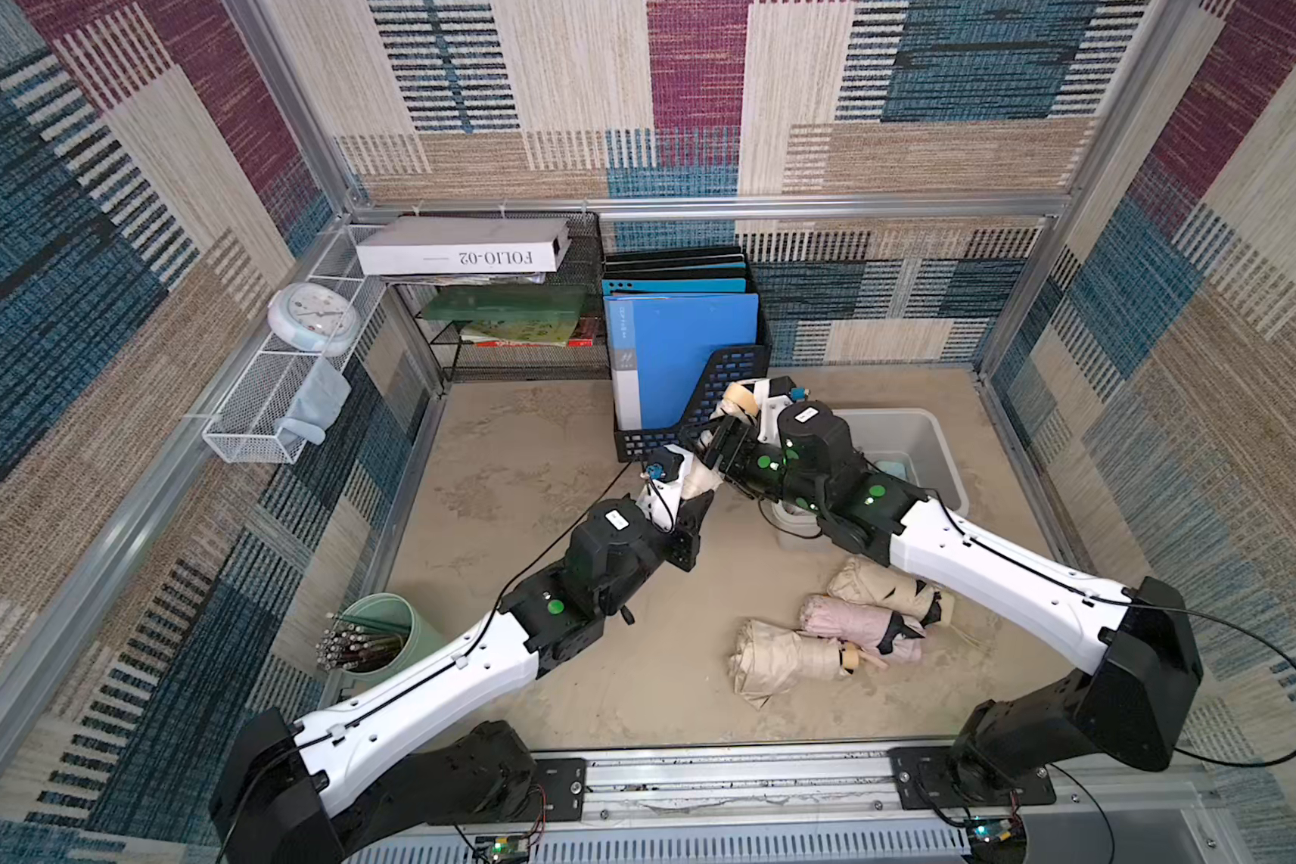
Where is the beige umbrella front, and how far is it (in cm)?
(766, 660), 79.6 cm
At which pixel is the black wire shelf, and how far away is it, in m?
(483, 327), 1.026 m
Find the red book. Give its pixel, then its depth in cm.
(584, 334), 103.8 cm
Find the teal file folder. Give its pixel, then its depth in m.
(616, 285), 0.941 m
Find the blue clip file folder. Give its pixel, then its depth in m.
(661, 346), 0.942 m
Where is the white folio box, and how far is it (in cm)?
(410, 241), 82.3 cm
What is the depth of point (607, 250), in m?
1.032
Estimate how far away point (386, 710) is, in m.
0.446
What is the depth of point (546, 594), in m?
0.558
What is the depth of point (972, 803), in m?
0.731
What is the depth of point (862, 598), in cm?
86.9
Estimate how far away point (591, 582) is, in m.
0.545
